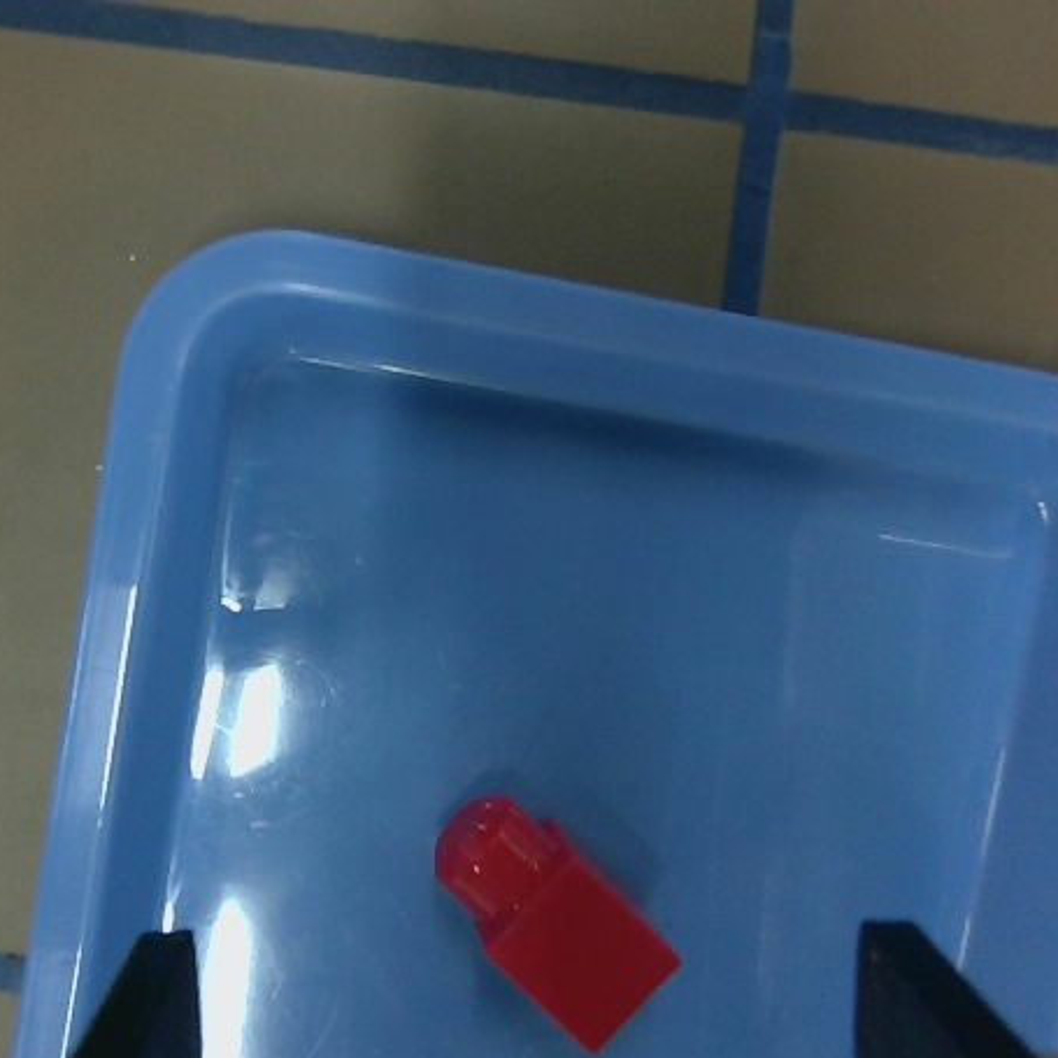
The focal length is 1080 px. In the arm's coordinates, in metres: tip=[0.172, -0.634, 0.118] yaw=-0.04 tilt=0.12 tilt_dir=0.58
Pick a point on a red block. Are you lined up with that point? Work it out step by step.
Red block: at (556, 928)
Spot straight below the gripper: (443, 768)
Offset right in the picture: about 0.023 m
Offset up in the picture: about -0.032 m
Picture right, in the arm's axes = (cos(yaw), sin(yaw)) = (cos(-0.04), sin(-0.04)) = (0.999, -0.040)
Picture up, in the arm's axes = (-sin(yaw), cos(yaw)) = (0.040, 0.999)
Move = offset right * picture right + offset up * picture up = 0.023 * (0.999, -0.040) + (-0.032) * (0.040, 0.999) = (0.022, -0.033) m
New position = tip + move = (0.172, -0.634) + (0.022, -0.033) = (0.194, -0.667) m
Distance to move = sqrt(0.022^2 + (-0.033)^2) = 0.040 m
Lined up (within 0.02 m)? 0.040 >= 0.02, so no
